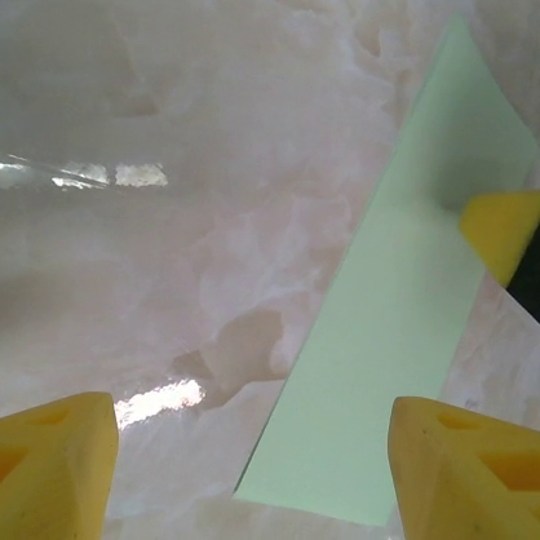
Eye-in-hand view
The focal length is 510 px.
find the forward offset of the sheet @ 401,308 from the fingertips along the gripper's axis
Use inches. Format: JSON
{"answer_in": 3.9}
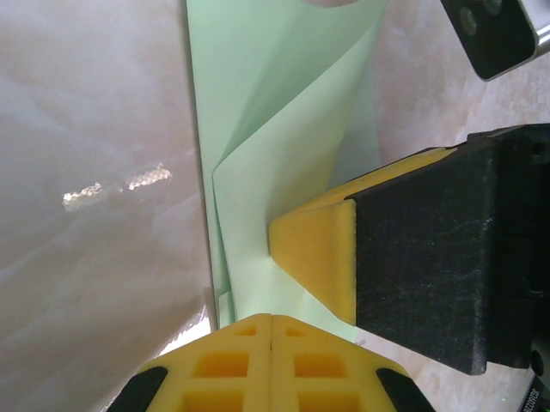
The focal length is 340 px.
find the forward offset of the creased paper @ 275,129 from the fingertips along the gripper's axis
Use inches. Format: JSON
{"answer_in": 2.0}
